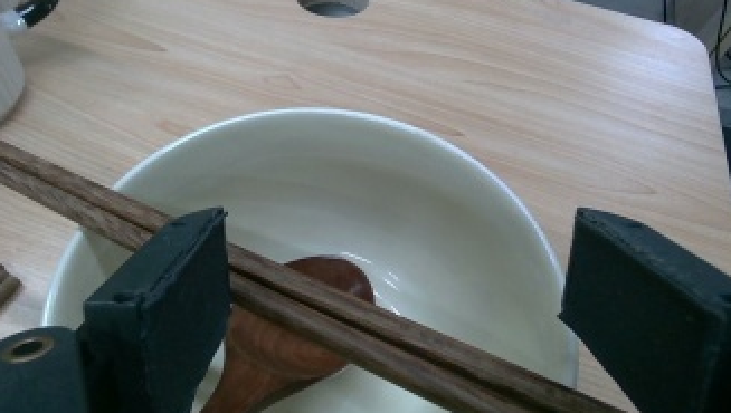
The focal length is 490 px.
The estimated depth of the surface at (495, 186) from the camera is 13.8 cm.
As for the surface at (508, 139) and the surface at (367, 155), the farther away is the surface at (508, 139).
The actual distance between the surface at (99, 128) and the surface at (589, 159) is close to 24.6 cm.
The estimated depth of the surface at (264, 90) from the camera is 26.2 cm.
